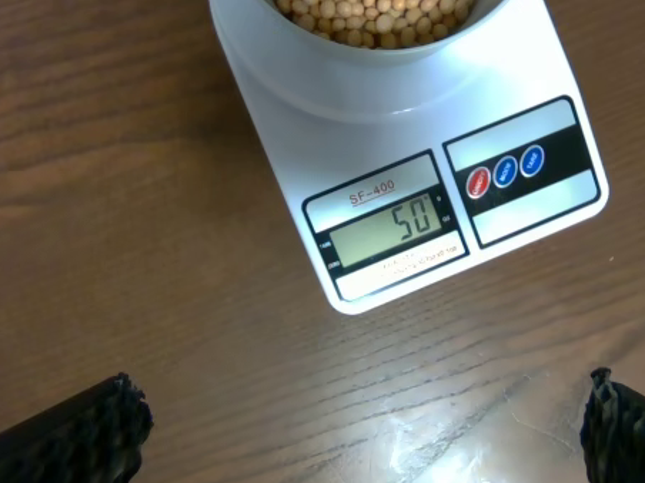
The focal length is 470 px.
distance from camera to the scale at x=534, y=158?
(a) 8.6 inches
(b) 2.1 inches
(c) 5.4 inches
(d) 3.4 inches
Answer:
a
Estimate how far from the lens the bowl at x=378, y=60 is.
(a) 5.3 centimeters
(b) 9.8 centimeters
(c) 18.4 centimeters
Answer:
c
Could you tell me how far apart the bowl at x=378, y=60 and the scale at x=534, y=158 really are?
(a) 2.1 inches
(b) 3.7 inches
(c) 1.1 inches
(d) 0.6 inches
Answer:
b
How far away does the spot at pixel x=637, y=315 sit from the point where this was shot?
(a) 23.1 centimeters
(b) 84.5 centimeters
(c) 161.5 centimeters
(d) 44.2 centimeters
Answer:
a
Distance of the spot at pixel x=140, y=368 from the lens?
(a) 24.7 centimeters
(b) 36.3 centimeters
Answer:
a
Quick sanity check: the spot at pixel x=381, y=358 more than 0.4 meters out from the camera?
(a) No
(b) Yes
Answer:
a
